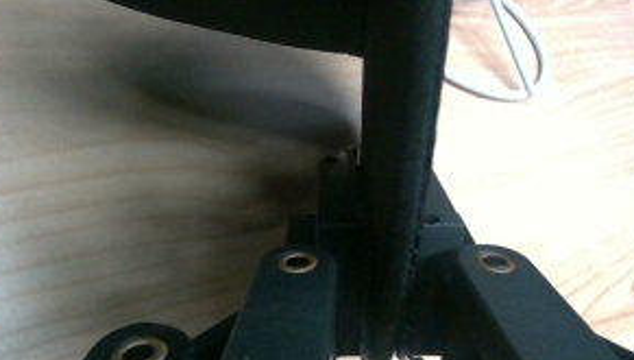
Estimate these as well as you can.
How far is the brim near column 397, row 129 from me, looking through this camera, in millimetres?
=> 64
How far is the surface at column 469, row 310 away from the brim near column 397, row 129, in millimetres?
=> 29
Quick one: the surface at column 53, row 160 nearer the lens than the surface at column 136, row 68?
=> Yes
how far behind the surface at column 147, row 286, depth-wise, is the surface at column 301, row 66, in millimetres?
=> 83
